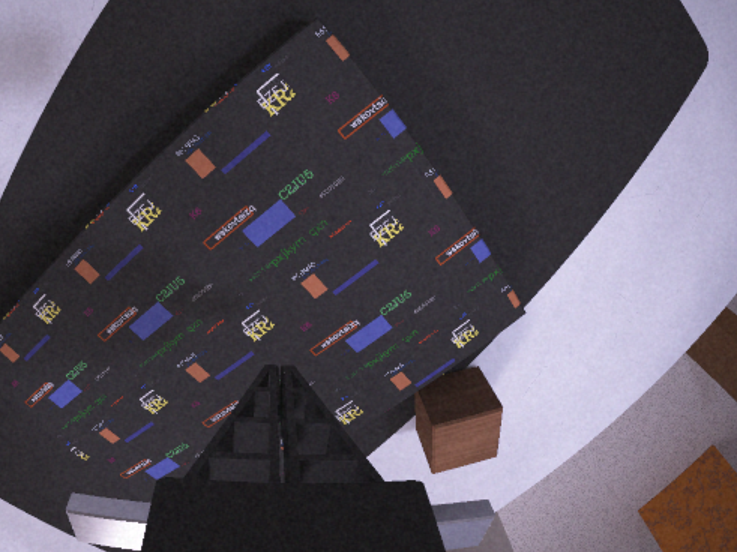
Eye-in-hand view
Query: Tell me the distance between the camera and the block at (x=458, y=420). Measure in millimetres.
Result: 235
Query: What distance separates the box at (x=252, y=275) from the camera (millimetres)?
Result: 196
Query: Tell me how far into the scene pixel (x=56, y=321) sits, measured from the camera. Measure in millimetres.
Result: 185
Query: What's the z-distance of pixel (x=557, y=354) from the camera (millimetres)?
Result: 284
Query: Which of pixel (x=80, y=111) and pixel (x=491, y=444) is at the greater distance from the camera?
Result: pixel (x=491, y=444)
